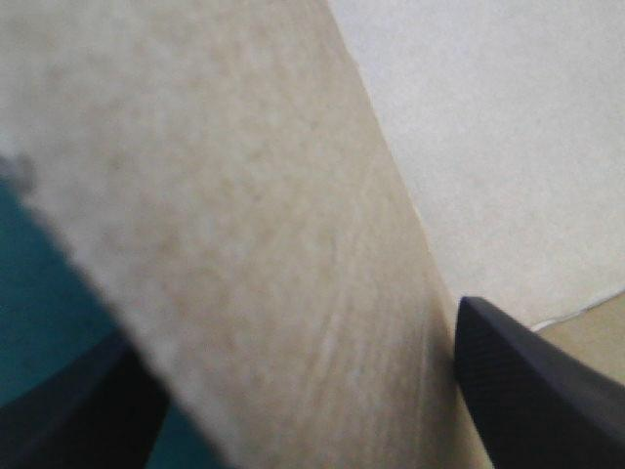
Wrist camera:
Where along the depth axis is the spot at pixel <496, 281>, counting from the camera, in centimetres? I'd say 16.2 cm.
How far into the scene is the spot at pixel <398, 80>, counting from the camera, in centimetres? The spot at pixel <398, 80> sits about 14.0 cm away.
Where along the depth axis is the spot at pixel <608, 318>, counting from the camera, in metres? Estimated at 0.168 m.
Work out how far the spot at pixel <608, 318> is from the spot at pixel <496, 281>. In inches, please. They're about 1.7 in apart.
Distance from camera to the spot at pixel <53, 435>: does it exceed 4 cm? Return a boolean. true
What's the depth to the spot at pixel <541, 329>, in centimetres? Roughly 16.8 cm from the viewpoint.
